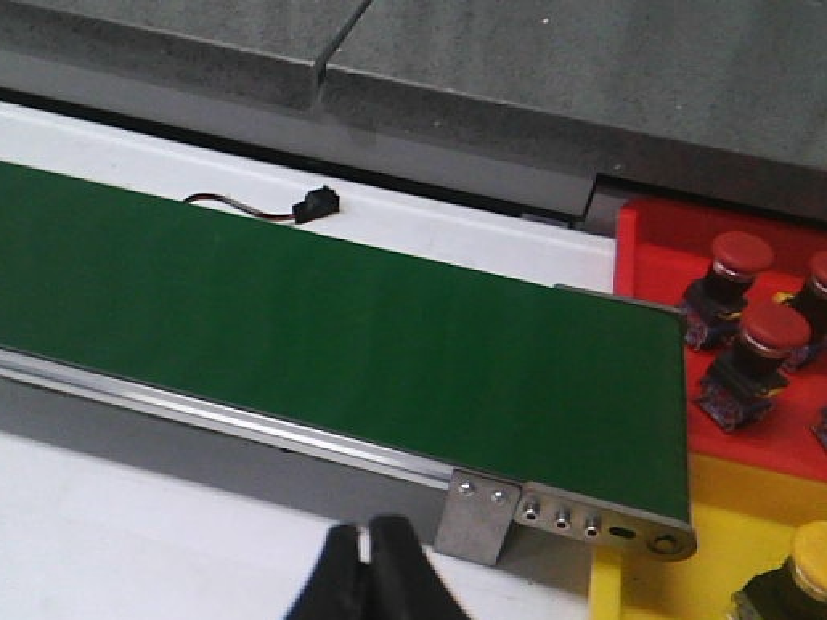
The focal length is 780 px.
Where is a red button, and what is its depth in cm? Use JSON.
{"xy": [742, 252], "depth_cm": 49.6}
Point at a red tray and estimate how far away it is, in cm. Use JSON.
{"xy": [664, 236], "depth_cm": 61.7}
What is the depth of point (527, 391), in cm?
41.0
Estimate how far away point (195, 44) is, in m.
0.64
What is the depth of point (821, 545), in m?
0.35
